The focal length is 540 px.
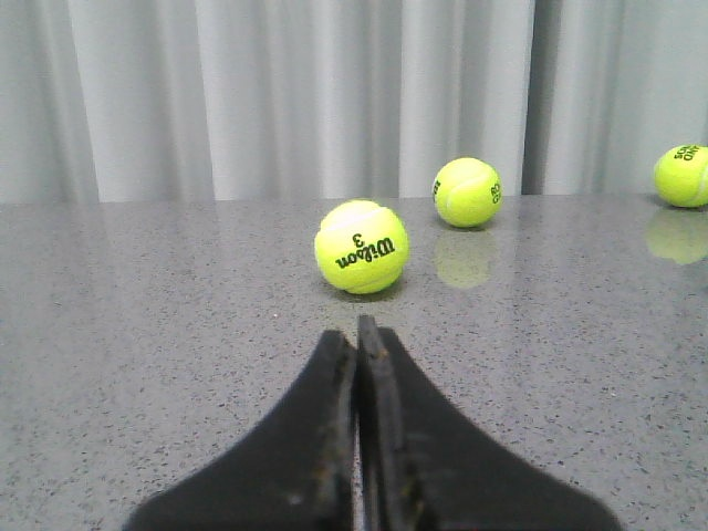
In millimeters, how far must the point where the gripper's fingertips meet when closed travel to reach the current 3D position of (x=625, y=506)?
154

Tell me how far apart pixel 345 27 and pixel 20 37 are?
364 mm

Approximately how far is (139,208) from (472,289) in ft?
1.36

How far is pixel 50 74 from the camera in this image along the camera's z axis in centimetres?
63.2

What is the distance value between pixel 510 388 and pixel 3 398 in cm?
25.9

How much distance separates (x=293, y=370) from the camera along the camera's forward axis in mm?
299

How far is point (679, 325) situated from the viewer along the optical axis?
339 millimetres

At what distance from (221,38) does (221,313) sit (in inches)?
14.15

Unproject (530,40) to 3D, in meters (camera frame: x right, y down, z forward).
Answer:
(0.191, -0.221, 0.599)

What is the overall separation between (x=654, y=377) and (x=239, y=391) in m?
0.22

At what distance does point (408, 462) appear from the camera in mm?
64

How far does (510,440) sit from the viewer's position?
0.24 metres

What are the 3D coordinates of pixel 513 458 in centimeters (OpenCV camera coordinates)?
(1.9, 2.6, 6.6)

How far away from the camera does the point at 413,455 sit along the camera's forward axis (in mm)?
66

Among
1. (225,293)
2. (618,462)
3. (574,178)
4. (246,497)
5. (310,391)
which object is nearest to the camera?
(246,497)

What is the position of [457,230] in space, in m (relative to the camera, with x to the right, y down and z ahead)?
(0.099, -0.012, 0.527)

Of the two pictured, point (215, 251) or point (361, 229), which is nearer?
point (361, 229)

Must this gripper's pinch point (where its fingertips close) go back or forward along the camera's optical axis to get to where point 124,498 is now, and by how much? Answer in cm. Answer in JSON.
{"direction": "forward", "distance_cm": 10.1}

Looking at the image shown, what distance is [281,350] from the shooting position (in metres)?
0.32

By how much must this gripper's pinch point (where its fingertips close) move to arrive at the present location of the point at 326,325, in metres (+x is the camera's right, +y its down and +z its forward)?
(-0.017, 0.020, 0.231)

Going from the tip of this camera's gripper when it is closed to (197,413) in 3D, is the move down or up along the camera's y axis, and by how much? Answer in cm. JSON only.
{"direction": "down", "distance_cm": 5.0}

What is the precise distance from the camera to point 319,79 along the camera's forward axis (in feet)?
2.00

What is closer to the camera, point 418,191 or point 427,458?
point 427,458

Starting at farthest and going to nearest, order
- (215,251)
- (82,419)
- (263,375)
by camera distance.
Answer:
1. (215,251)
2. (263,375)
3. (82,419)

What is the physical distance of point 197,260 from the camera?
0.46 meters

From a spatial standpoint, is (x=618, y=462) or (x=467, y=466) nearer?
(x=467, y=466)
